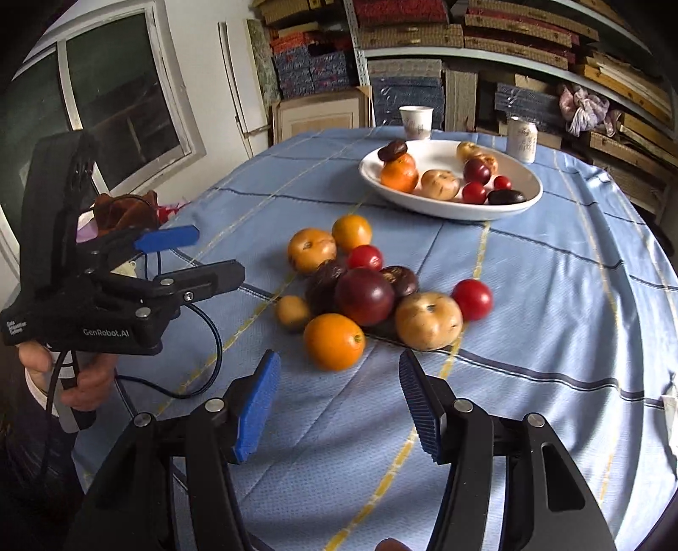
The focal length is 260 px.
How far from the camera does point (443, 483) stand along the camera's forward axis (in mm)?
102

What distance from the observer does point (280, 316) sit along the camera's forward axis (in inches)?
7.40

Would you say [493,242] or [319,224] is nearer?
[493,242]

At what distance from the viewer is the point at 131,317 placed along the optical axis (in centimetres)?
7.6

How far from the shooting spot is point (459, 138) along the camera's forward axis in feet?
1.61

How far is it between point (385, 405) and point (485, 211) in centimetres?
20.0

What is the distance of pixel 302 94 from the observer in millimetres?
1320

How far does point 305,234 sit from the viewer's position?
0.749 ft

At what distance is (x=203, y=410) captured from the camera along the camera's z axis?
7.0cm

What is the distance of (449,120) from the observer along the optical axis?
3.504 ft

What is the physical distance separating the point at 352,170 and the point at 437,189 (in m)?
0.19

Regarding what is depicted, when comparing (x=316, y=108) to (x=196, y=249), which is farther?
(x=316, y=108)

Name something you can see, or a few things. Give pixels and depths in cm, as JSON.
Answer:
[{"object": "pale apple", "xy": [429, 320], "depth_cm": 15.5}, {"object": "orange", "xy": [335, 341], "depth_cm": 15.1}]

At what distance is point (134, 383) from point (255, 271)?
0.17m

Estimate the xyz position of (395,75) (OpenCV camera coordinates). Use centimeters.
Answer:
(28.7, -111.7, 100.1)

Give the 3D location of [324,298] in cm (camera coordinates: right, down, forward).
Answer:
(-1.2, 0.7, 18.4)

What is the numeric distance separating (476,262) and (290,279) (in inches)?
6.92
